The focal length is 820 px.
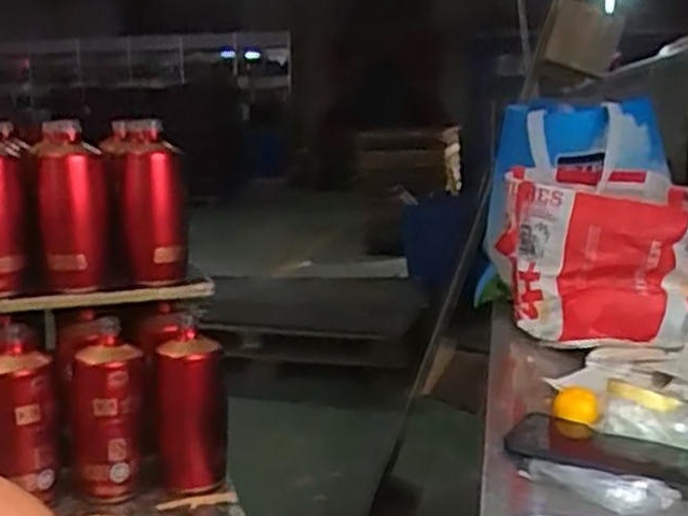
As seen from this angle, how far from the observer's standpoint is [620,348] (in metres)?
0.993

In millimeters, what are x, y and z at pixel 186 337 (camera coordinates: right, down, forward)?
(-194, 97, 1011)

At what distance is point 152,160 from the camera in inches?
43.13

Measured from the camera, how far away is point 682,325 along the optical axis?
1096 millimetres

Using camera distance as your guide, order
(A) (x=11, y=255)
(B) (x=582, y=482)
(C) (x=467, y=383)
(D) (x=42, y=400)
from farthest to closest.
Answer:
(C) (x=467, y=383), (A) (x=11, y=255), (D) (x=42, y=400), (B) (x=582, y=482)

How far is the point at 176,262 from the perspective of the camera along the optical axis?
1123 millimetres

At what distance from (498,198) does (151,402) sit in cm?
60.6

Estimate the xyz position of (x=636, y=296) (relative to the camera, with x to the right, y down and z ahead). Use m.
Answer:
(0.393, 0.051, 1.095)

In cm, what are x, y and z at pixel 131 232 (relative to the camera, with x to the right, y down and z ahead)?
(-28.4, -3.4, 109.8)

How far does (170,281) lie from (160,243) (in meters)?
0.052

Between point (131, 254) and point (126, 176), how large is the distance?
0.359ft

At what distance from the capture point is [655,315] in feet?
3.615

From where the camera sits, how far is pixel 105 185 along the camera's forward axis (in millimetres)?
1112

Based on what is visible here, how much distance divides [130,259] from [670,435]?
698 millimetres

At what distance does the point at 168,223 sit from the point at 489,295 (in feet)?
1.889

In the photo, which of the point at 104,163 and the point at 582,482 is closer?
the point at 582,482

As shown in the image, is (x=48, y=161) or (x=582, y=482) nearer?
(x=582, y=482)

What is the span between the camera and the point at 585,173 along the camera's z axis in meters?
1.257

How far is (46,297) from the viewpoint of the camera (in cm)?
104.0

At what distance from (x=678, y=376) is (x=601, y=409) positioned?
195 millimetres

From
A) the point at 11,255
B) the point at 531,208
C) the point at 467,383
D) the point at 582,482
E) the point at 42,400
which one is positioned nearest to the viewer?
the point at 582,482

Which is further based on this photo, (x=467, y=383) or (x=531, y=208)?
(x=467, y=383)

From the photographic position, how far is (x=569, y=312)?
3.764ft
